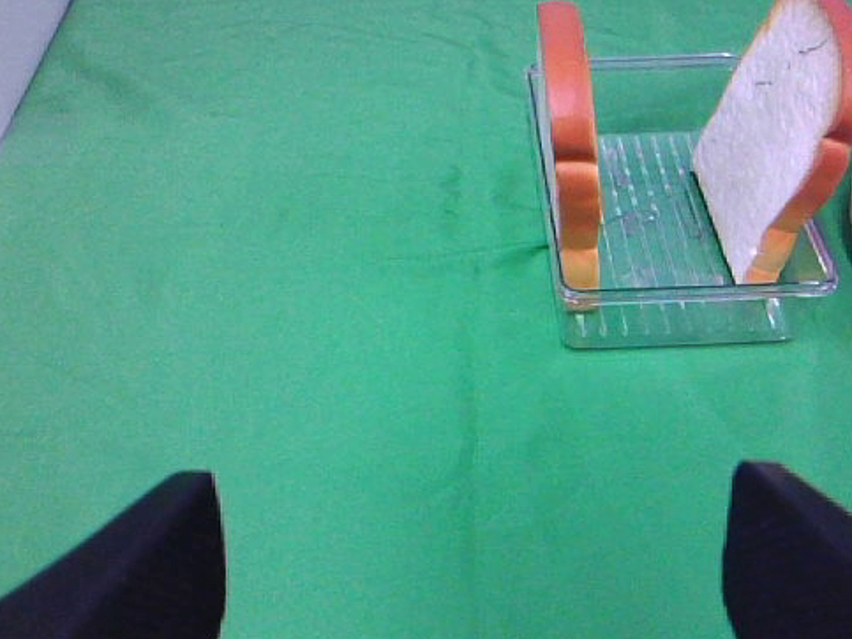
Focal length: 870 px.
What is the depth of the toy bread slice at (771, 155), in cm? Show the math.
True size ~ 13.7 cm
Endpoints: (723, 250), (849, 5)
Apparent size = sqrt((849 - 723)**2 + (250 - 5)**2) = 276 px
Depth = focal length * true size / apparent size = 870 * 13.7 / 276 = 43.2 cm
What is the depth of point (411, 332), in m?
0.45
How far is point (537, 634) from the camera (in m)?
0.35
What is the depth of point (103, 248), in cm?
49.5
